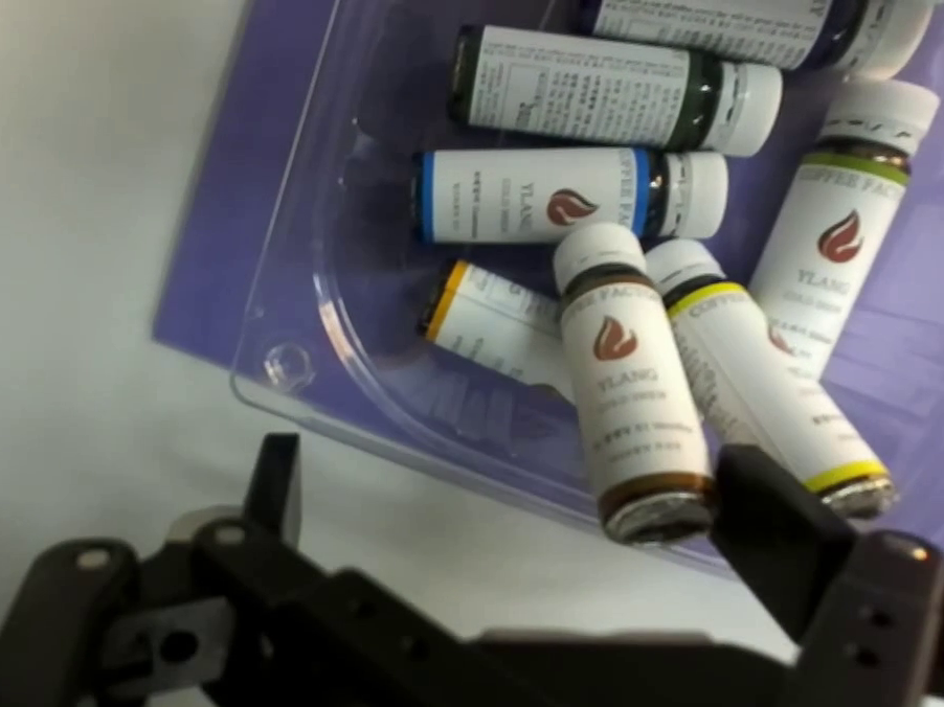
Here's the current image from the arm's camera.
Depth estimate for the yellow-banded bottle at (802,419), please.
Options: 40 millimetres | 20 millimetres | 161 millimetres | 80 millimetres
161 millimetres
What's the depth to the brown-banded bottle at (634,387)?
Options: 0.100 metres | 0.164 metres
0.164 metres
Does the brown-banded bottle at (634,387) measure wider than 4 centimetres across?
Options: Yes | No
No
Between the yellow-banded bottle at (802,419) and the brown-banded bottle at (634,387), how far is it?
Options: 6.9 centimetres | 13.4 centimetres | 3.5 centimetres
3.5 centimetres
